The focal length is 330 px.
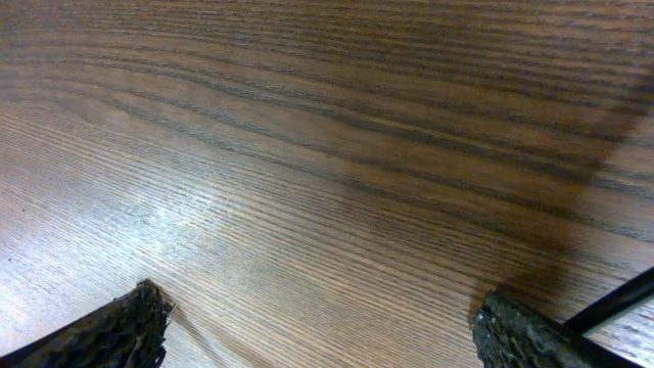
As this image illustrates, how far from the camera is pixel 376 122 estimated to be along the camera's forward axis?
0.338 ft

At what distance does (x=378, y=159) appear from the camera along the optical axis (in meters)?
0.105

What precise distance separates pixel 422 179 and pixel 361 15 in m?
0.053

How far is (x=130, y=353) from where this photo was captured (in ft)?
0.268

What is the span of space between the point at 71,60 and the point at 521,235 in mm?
212

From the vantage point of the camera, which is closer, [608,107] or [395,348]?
[608,107]

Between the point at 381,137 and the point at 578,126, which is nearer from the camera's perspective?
the point at 578,126

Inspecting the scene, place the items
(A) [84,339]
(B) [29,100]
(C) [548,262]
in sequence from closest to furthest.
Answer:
(A) [84,339]
(C) [548,262]
(B) [29,100]

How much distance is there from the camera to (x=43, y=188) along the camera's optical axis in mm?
201

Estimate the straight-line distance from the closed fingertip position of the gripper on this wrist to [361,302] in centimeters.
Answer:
2.7

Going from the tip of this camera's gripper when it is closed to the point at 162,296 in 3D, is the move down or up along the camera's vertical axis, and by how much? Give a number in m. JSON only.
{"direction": "down", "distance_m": 0.023}

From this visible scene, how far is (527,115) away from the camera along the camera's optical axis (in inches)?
3.35

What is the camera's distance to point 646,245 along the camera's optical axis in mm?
79

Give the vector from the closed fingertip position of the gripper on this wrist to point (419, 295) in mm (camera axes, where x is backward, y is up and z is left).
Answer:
(-12, -2, -31)

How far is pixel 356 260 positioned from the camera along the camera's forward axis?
115 mm

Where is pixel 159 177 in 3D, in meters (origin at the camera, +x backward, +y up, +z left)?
(-0.152, 0.003, 0.076)

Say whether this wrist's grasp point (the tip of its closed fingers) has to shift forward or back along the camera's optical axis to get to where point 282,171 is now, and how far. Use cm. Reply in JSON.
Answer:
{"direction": "forward", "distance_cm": 2.7}

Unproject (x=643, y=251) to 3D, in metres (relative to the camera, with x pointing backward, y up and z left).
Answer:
(-0.080, -0.017, -0.077)

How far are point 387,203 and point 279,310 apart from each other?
0.066 metres

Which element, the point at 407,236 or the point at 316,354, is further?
the point at 316,354

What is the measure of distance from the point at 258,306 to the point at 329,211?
5.7 centimetres

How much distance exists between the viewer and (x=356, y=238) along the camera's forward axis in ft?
0.372

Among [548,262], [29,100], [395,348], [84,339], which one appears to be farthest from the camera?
[29,100]

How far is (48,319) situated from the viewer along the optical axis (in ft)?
0.759

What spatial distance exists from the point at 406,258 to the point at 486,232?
26 mm

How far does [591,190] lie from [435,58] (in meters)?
0.052

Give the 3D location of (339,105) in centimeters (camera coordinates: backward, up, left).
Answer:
(-10.7, 2.5, -0.5)
